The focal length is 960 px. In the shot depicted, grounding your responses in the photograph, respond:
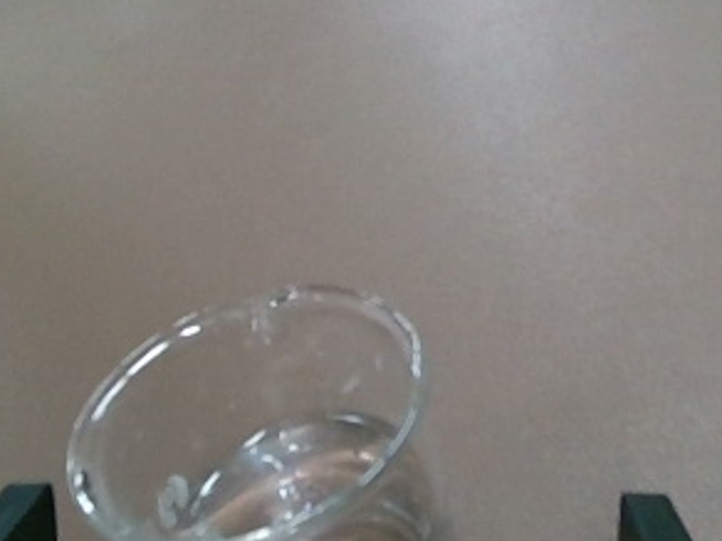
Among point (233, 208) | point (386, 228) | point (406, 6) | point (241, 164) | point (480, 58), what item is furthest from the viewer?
point (406, 6)

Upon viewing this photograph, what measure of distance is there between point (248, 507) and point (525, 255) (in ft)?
0.342

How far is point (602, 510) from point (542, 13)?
0.232m

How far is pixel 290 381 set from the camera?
17.7 cm

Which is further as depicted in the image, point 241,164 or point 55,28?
point 55,28

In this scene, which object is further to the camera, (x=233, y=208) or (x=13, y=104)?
(x=13, y=104)

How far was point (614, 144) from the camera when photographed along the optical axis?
26.9 cm

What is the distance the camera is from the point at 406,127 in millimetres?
306

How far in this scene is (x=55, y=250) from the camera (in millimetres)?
293

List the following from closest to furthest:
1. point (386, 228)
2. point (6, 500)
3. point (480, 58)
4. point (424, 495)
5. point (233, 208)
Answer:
1. point (6, 500)
2. point (424, 495)
3. point (386, 228)
4. point (233, 208)
5. point (480, 58)

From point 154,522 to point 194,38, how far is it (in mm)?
302

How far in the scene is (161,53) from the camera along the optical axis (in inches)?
16.27

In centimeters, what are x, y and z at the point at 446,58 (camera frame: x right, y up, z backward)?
(3.1, 7.8, -34.3)

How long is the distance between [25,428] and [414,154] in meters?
0.133

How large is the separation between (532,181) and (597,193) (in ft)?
0.064

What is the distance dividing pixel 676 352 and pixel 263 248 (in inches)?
4.63

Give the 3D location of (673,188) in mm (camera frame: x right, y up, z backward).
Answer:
(81, 21, -245)

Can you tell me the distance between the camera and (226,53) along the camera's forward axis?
396mm

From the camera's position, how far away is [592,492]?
0.577ft

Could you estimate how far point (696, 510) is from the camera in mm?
168

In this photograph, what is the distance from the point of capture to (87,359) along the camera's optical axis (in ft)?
0.802

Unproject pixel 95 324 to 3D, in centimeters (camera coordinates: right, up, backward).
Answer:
(-6.9, -1.3, -25.6)

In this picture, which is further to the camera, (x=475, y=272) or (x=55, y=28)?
(x=55, y=28)
